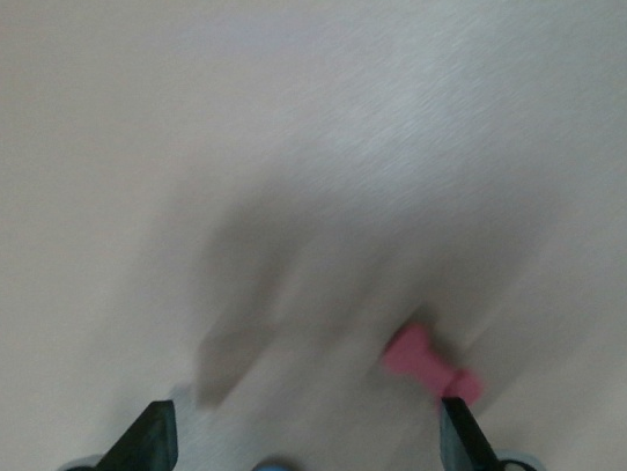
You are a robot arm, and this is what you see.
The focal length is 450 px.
| depth to the spot at (181, 71) | 6 in |
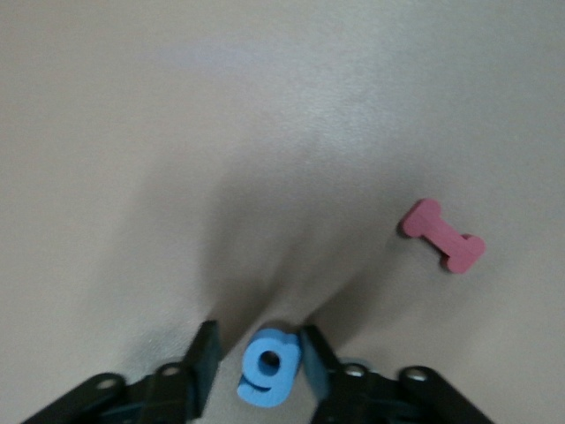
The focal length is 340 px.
| depth to the spot at (48, 210) | 6 in |
